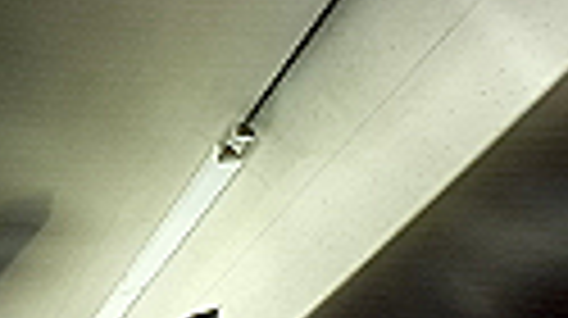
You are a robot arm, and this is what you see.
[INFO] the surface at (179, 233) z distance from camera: 36 inches
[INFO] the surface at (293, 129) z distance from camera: 32 inches
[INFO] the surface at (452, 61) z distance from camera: 25 inches
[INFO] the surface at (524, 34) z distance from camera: 23 inches
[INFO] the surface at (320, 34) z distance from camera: 29 inches
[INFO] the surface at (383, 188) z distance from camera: 29 inches
